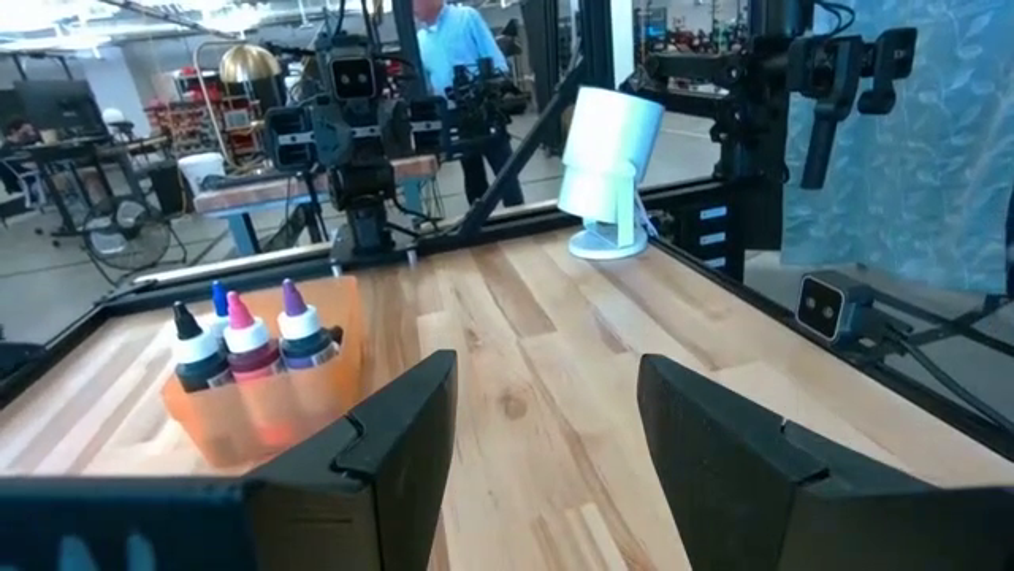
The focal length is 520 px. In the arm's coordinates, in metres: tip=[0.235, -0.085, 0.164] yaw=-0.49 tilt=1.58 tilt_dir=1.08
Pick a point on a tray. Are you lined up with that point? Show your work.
Tray: at (301, 416)
Spot straight below the gripper: below the image
Gap right in the image ≈ -0.181 m
Gap up in the image ≈ 0.221 m
Image right, in the arm's axes = (cos(yaw), sin(yaw)) = (cos(-0.49), sin(-0.49)) = (0.882, -0.471)
Image up, in the arm's axes = (-sin(yaw), cos(yaw)) = (0.471, 0.882)
Move = gap right * image right + gap up * image up = -0.181 * (0.882, -0.471) + 0.221 * (0.471, 0.882) = (-0.056, 0.280) m
Goal = tip + move = (0.235, -0.085) + (-0.056, 0.280) = (0.179, 0.195) m
Distance to move = sqrt((-0.056)^2 + 0.280^2) = 0.286 m
Lined up (within 0.02 m)? 0.286 >= 0.02, so no
